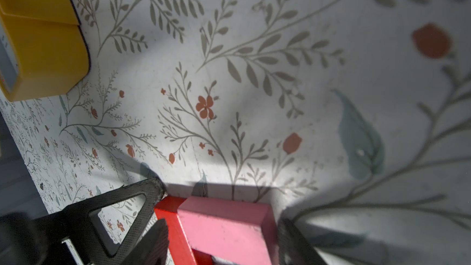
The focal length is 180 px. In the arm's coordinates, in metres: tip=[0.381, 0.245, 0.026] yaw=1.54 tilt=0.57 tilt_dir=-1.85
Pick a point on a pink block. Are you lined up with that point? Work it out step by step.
Pink block: at (230, 229)
Where the gripper would land: (228, 226)
Error right in the picture: about 0.001 m
Error up in the picture: about -0.001 m
Picture right, in the arm's axes = (cos(yaw), sin(yaw)) = (cos(1.54), sin(1.54)) = (0.031, 1.000)
Picture up, in the arm's axes = (-sin(yaw), cos(yaw)) = (-1.000, 0.031)
Move = error right * picture right + error up * picture up = 0.001 * (0.031, 1.000) + (-0.001) * (-1.000, 0.031) = (0.001, 0.001) m
Target = tip + move = (0.381, 0.245) + (0.001, 0.001) = (0.382, 0.246) m
Length of the move = sqrt(0.001^2 + 0.001^2) = 0.001 m
Lined up (within 0.02 m)? 0.001 < 0.02, so yes
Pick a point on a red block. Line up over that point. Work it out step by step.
Red block: at (193, 263)
Where the gripper would land: (228, 226)
Error right in the picture: about -0.029 m
Error up in the picture: about -0.050 m
Picture right, in the arm's axes = (cos(yaw), sin(yaw)) = (cos(1.54), sin(1.54)) = (0.031, 1.000)
Picture up, in the arm's axes = (-sin(yaw), cos(yaw)) = (-1.000, 0.031)
Move = error right * picture right + error up * picture up = -0.029 * (0.031, 1.000) + (-0.050) * (-1.000, 0.031) = (0.049, -0.031) m
Target = tip + move = (0.381, 0.245) + (0.049, -0.031) = (0.430, 0.214) m
Length of the move = sqrt(0.049^2 + (-0.031)^2) = 0.058 m
Lined up before the move (within 0.02 m)? 0.058 >= 0.02, so no
